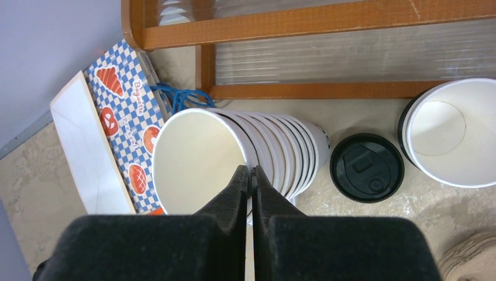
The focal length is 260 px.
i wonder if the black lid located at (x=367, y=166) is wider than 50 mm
yep
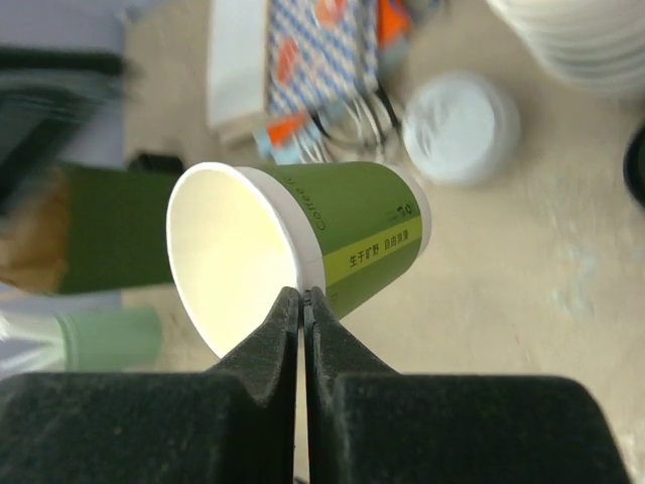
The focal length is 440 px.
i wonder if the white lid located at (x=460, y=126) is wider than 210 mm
nope
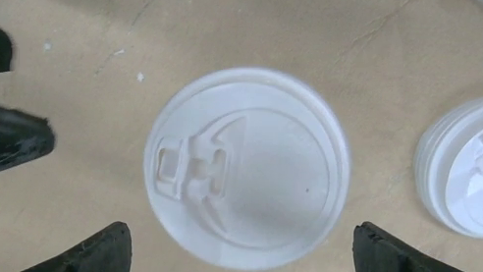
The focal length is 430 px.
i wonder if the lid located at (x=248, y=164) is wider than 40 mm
yep
